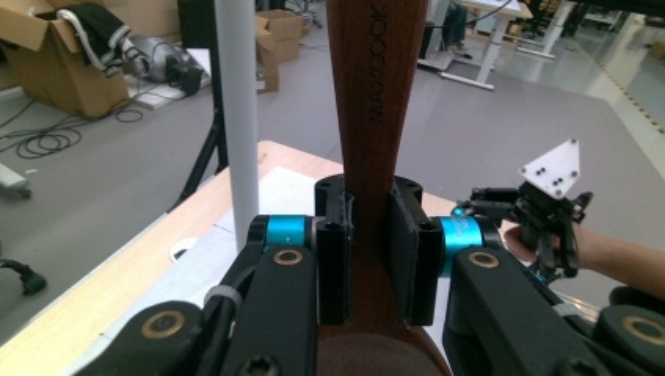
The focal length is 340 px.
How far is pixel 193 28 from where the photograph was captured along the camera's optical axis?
2.62 meters

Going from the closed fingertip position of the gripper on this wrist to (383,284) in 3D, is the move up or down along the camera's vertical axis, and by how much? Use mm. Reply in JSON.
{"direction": "down", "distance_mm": 21}

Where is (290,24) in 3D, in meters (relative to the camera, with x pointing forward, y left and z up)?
(2.909, 0.359, 1.407)

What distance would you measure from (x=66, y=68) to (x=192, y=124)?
0.63 m

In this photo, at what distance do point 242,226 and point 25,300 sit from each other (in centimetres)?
122.3

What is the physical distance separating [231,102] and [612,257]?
0.50m

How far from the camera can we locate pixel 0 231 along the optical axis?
1.23 m

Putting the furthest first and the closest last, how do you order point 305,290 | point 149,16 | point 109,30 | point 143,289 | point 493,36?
point 493,36, point 149,16, point 109,30, point 143,289, point 305,290

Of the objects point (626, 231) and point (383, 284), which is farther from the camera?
point (626, 231)

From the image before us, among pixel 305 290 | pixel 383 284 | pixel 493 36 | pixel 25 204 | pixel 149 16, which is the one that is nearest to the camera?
pixel 305 290

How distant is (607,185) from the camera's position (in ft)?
6.74

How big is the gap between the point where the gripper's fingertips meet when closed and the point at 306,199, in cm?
50.6

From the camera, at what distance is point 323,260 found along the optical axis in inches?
3.05

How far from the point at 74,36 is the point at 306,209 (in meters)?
1.72

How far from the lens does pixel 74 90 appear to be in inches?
68.87

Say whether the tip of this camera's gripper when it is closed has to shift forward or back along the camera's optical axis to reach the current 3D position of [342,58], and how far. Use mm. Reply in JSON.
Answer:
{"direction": "back", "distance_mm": 38}

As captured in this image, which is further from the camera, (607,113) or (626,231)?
(607,113)

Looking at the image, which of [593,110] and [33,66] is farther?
[593,110]

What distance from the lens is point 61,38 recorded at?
156.4cm

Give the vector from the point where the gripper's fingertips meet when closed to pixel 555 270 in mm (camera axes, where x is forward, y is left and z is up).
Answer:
(256, -234, -82)

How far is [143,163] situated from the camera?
164.6cm

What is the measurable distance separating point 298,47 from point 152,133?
177.3 cm

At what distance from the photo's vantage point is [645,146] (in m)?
2.61

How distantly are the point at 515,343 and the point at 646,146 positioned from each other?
353.8 centimetres

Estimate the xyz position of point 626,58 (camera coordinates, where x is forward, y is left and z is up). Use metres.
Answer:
(4.811, -4.181, 1.846)

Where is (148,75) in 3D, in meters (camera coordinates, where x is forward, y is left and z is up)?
(2.202, 1.201, 0.732)

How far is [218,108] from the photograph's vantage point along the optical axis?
1417mm
